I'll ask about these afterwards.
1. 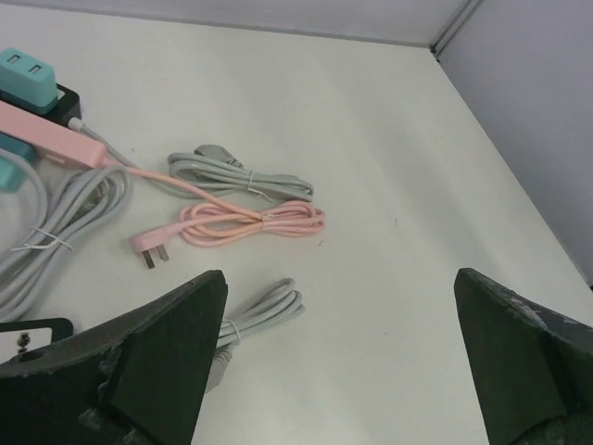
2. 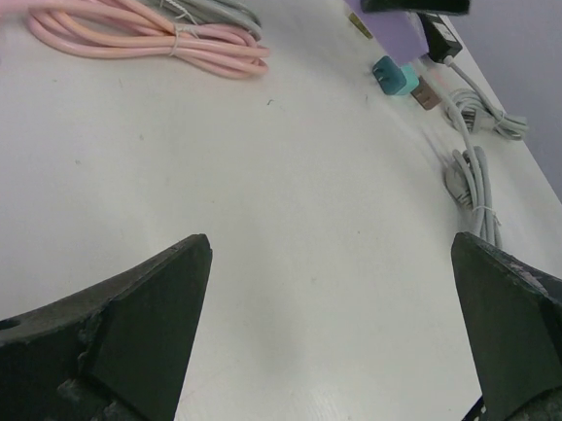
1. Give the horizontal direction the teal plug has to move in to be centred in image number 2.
left
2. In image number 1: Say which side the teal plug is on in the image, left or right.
left
